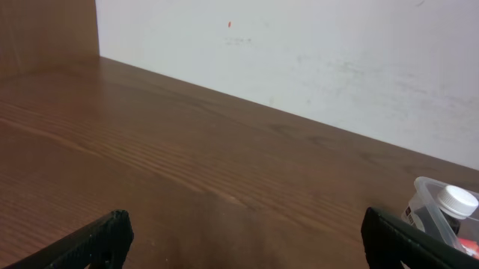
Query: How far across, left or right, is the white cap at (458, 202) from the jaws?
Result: Right 22.0 centimeters
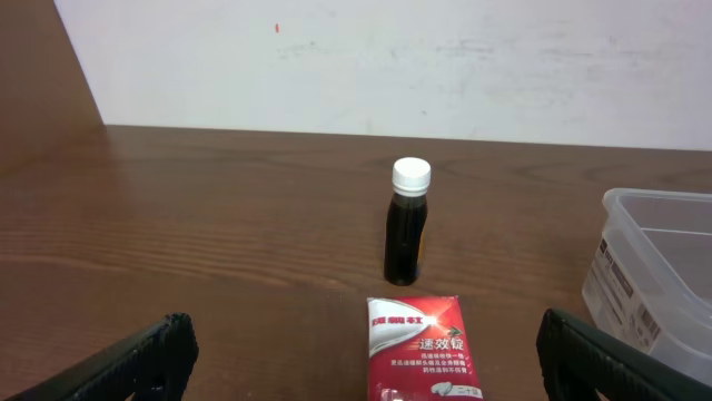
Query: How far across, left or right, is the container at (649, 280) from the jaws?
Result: Right 18.5 centimeters
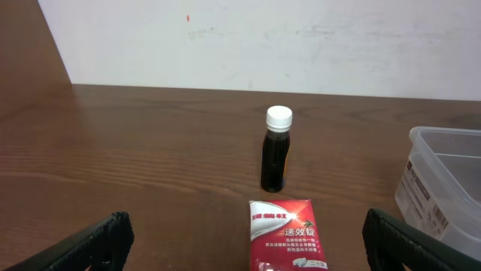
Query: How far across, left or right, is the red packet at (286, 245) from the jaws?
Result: Right 4.1 centimeters
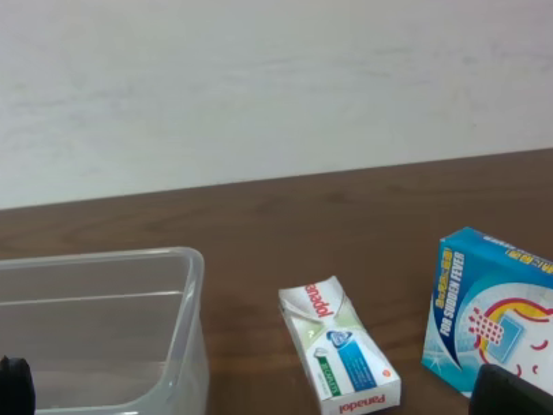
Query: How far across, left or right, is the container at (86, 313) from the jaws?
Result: Left 12.0 centimeters
